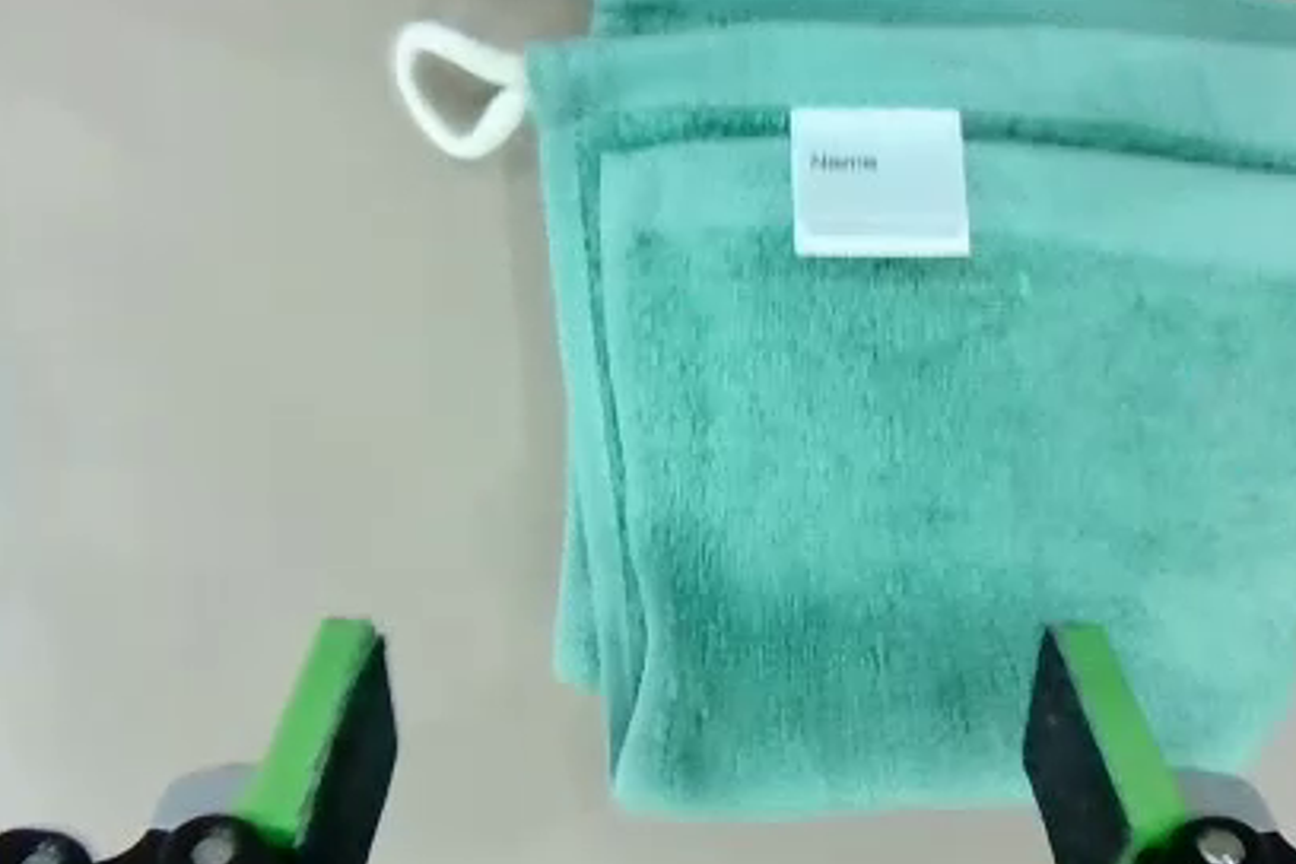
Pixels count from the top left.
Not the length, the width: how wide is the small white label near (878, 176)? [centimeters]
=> 3.2
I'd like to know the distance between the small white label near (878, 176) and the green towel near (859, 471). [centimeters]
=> 6.2
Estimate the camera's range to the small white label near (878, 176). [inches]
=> 8.4
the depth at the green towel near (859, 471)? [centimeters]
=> 23.5
